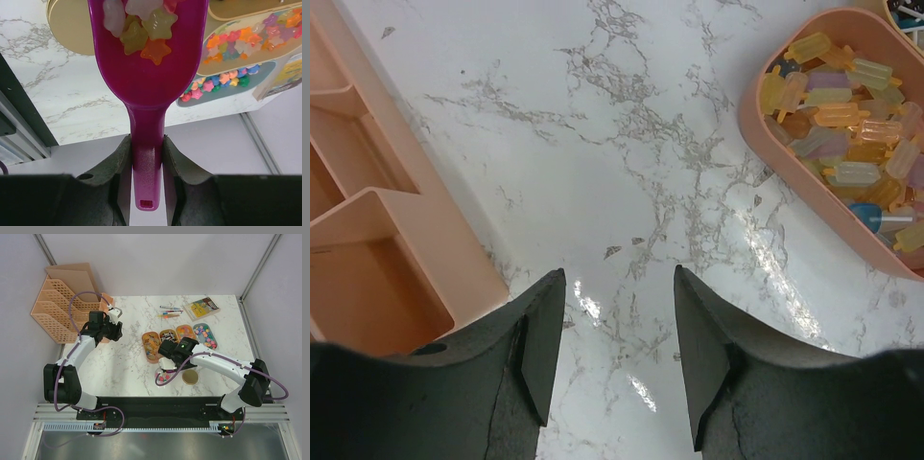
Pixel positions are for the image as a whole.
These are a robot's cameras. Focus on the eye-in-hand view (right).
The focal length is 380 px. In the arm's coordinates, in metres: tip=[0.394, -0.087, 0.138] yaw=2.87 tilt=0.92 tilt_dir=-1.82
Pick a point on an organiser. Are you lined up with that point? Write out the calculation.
Organiser: pixel (425, 239)
Going straight down, the gripper lands at: (625, 263)
Error right in the picture ~ -0.106 m
Error up in the picture ~ 0.016 m
Picture right, in the arm's axes = (cos(yaw), sin(yaw)) = (cos(2.87), sin(2.87)) = (-0.963, 0.268)
Picture up, in the arm's axes = (-sin(yaw), cos(yaw)) = (-0.268, -0.963)
Move = error right * picture right + error up * picture up = -0.106 * (-0.963, 0.268) + 0.016 * (-0.268, -0.963) = (0.098, -0.044) m
Goal = tip + move = (0.394, -0.087) + (0.098, -0.044) = (0.492, -0.131) m
Length of the move = sqrt(0.098**2 + (-0.044)**2) = 0.107 m
Lined up (within 0.02 m)? 0.107 >= 0.02, so no
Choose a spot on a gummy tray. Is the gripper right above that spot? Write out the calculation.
Gummy tray: pixel (752, 110)
Going straight down, the gripper lands at: (625, 263)
Error right in the picture ~ 0.082 m
Error up in the picture ~ 0.098 m
Picture right, in the arm's axes = (cos(yaw), sin(yaw)) = (cos(2.87), sin(2.87)) = (-0.963, 0.268)
Picture up, in the arm's axes = (-sin(yaw), cos(yaw)) = (-0.268, -0.963)
Move = error right * picture right + error up * picture up = 0.082 * (-0.963, 0.268) + 0.098 * (-0.268, -0.963) = (-0.105, -0.072) m
Goal = tip + move = (0.394, -0.087) + (-0.105, -0.072) = (0.289, -0.159) m
Length of the move = sqrt((-0.105)**2 + (-0.072)**2) = 0.127 m
Lined up (within 0.02 m)? 0.127 >= 0.02, so no
